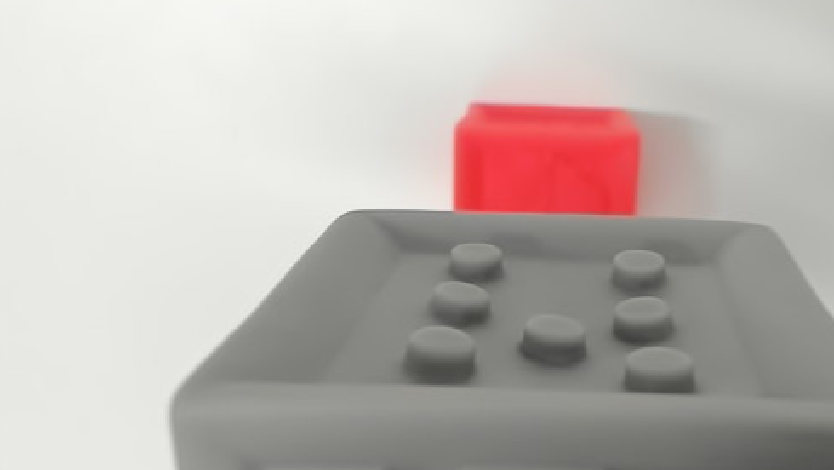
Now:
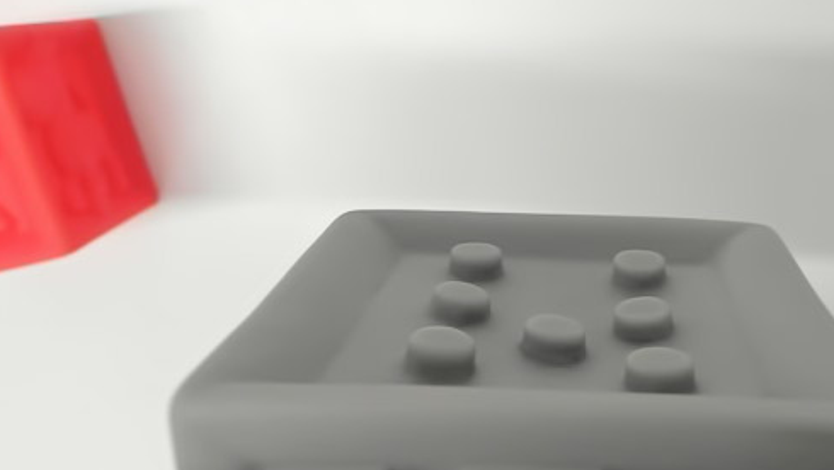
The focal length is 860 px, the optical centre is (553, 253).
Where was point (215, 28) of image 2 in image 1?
[713, 139]
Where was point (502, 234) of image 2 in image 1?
moved
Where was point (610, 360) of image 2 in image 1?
moved
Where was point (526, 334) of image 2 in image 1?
moved
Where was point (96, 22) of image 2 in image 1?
[624, 112]
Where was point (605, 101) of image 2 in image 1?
out of view
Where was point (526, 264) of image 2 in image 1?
moved
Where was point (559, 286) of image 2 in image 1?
moved
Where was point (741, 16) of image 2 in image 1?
out of view
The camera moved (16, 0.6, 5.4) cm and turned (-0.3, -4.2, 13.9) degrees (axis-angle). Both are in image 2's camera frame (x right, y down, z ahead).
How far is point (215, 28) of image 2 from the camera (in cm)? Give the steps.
In image 1: (713, 139)
Lens distortion: small
With the camera's turn undone = (713, 139) rotated by (0.3, 4.2, -13.9) degrees = (745, 89)
Shift in x = 745 - 215 = 530 px
Pixels from centre = 745 - 553 = 192 px
Depth = (focal length * move right - pixels from centre * move ahead) / shift = (860 * 16 - 192 * 5.4) / 530 = (13760 - 1036.8) / 530 = 12723.2 / 530 = 24.0 cm
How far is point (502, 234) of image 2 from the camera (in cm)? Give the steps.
In image 1: it moved, so can't triangulate
Estimated depth ~ 10.6 cm
